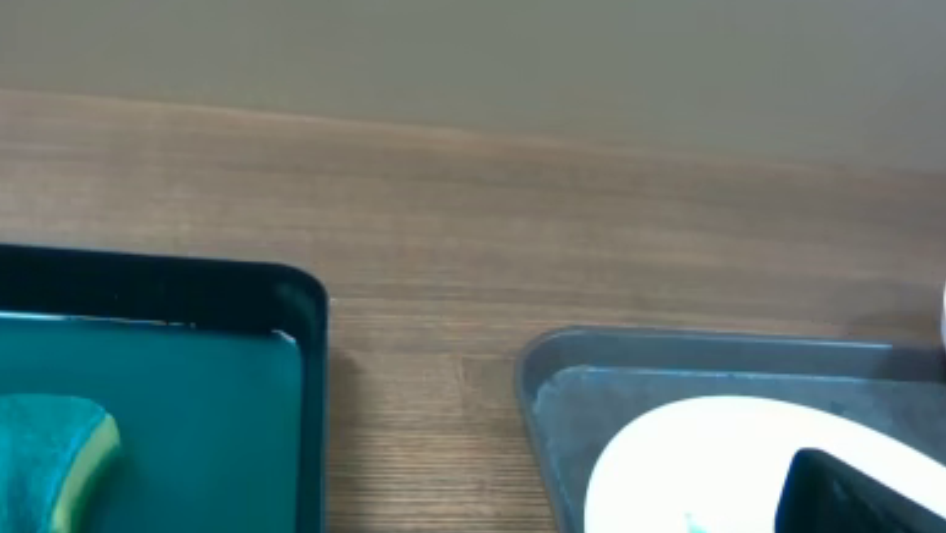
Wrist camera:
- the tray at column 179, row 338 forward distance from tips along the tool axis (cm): 23.5
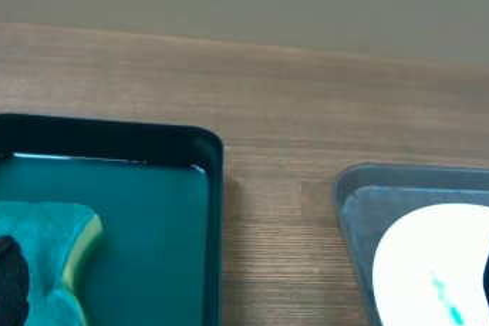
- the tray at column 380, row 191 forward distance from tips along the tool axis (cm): 24.1
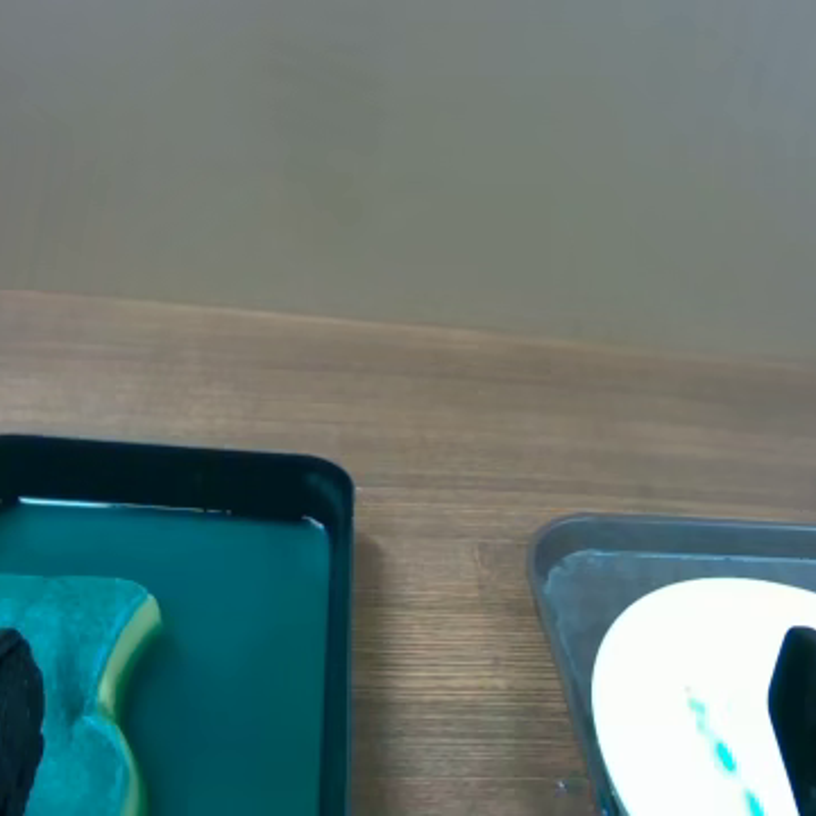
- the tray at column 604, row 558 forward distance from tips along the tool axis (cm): 24.1
